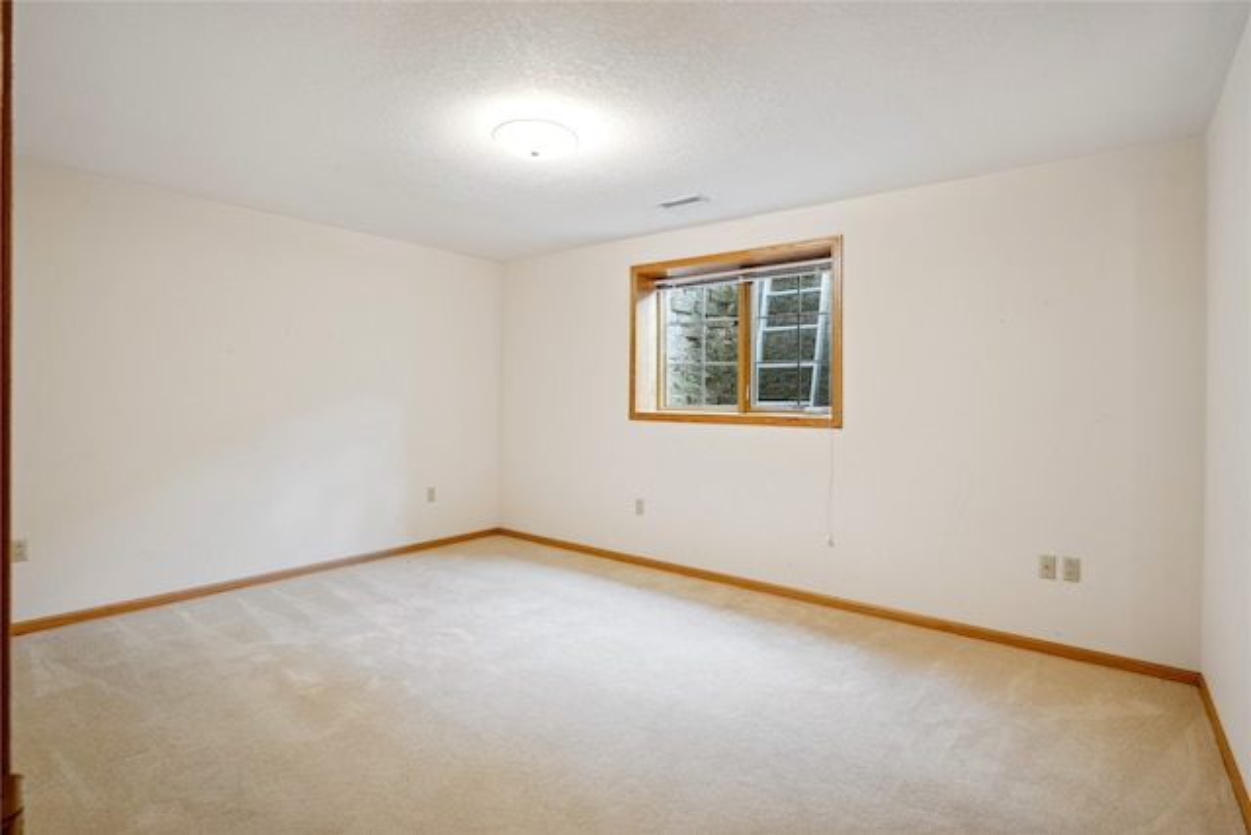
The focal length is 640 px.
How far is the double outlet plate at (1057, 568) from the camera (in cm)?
299.2
